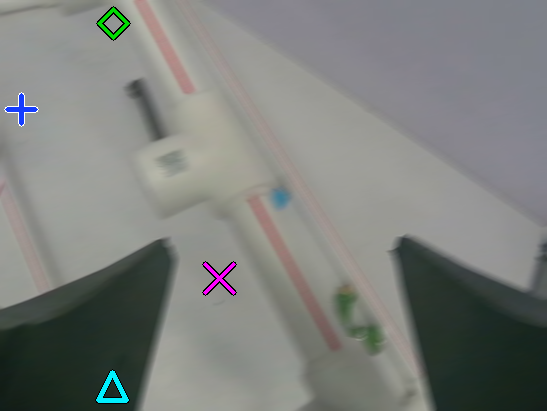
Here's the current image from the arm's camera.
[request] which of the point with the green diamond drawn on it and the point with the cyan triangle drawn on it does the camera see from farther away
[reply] the point with the green diamond drawn on it
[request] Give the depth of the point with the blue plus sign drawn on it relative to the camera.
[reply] around 23.9 inches
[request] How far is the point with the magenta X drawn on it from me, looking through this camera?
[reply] around 22.0 inches
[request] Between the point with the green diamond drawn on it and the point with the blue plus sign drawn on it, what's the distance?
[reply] around 9.1 inches
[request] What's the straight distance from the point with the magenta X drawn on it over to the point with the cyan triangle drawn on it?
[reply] around 18.3 inches
